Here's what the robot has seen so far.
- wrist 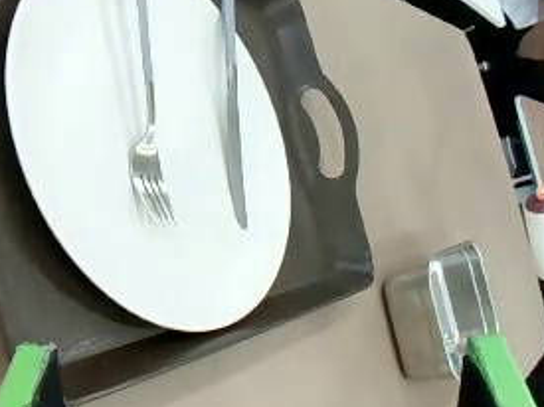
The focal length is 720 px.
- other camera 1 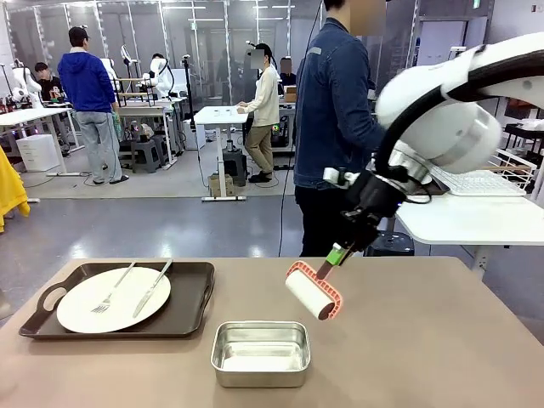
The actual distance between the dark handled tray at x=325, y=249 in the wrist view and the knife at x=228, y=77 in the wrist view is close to 18 centimetres.
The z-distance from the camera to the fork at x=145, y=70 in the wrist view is 43 centimetres.
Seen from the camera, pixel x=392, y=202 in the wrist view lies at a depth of 77 centimetres.
